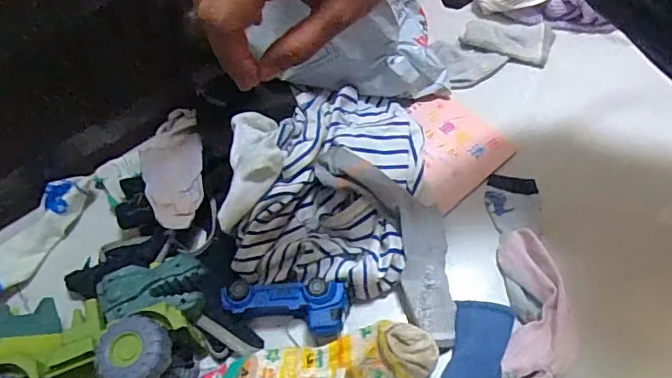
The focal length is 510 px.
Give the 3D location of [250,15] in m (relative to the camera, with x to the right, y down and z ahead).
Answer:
(-0.046, -0.093, 0.275)

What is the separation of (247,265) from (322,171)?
4.95 inches

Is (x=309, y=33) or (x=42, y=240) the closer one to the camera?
(x=309, y=33)

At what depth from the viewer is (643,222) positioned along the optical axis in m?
0.614

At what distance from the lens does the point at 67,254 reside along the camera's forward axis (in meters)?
0.585

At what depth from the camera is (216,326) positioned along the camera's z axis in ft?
1.667

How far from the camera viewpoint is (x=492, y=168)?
1.979 ft

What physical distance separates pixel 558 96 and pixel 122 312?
1.848 ft

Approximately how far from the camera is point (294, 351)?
0.496 meters

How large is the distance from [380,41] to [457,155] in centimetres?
16.1

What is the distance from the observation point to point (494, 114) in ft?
2.109

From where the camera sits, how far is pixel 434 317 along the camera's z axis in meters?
0.500

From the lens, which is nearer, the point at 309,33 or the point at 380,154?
the point at 309,33

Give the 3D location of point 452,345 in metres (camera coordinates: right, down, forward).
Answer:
(0.115, 0.155, 0.503)

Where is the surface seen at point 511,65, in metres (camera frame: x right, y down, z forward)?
(0.231, -0.162, 0.670)

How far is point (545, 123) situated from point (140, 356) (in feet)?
1.712

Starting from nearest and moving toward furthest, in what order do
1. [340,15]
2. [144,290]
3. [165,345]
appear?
[340,15], [165,345], [144,290]

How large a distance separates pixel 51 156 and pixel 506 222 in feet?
1.774

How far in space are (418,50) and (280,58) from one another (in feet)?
1.170

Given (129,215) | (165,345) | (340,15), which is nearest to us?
(340,15)

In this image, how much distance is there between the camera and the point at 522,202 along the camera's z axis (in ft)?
1.881

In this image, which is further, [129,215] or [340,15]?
[129,215]

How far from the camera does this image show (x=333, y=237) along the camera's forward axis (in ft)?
1.781
